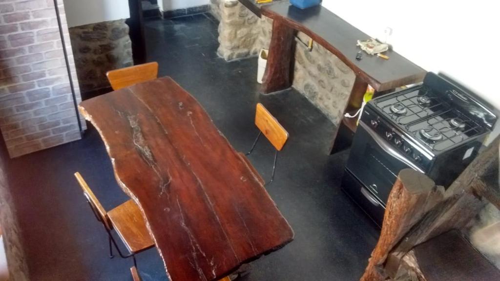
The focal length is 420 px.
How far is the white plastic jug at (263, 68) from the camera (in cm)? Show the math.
Edges: (264, 48), (259, 83)
Actual size: about 35.5 cm
Size in the image = sqrt((264 - 259)^2 + (83 - 48)^2) = 35 px
Depth = focal length * actual size / size in the image = 420 * 35.5 / 35 = 426.0 cm
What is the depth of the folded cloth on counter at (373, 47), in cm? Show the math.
Edges: (356, 41), (388, 49)
Actual size: about 24.4 cm
Size in the image = sqrt((388 - 356)^2 + (49 - 41)^2) = 33 px
Depth = focal length * actual size / size in the image = 420 * 24.4 / 33 = 310.5 cm
